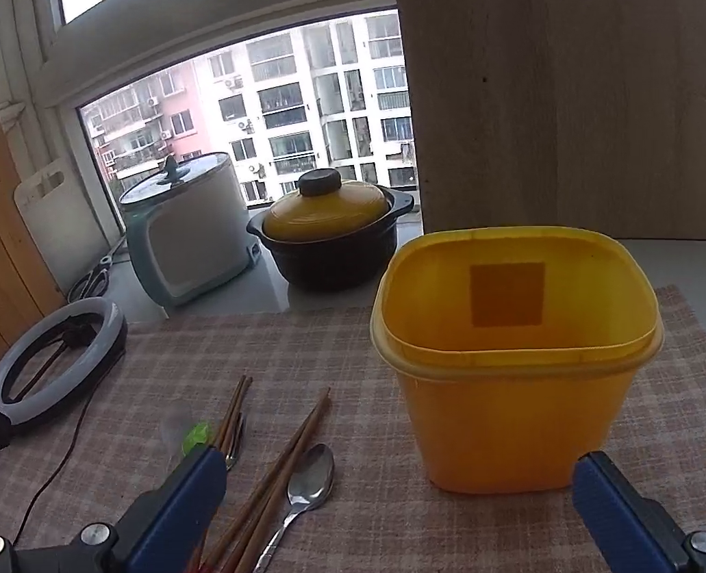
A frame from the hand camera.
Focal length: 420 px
What's the range from the camera to point [90, 437]? -> around 35.8 centimeters
Point [90, 437] and point [420, 198]: distance? -> around 47.1 centimeters
For this image, determine the depth of point [396, 447]. -> around 29.6 centimeters
How far does the camera sit from point [463, 179]? -> around 49.1 centimeters
quick q: point [641, 328] under 27 centimeters from the cam? -> yes
